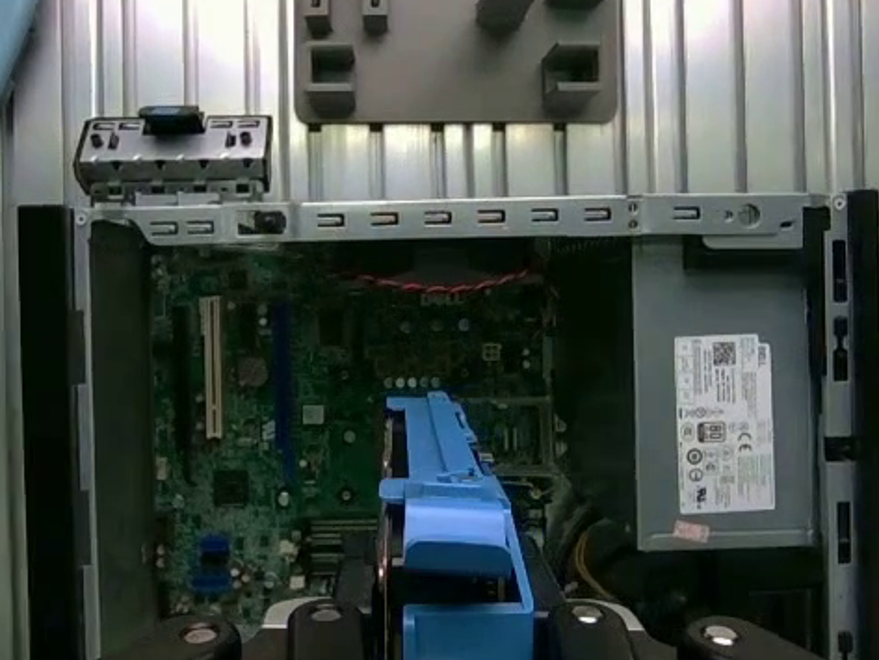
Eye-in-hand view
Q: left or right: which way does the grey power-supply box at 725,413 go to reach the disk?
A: left
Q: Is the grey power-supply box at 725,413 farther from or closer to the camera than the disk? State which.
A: farther
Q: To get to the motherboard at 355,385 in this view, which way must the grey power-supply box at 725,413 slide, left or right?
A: left
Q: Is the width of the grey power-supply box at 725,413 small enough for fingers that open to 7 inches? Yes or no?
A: Yes
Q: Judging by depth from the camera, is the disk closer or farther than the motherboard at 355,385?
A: closer
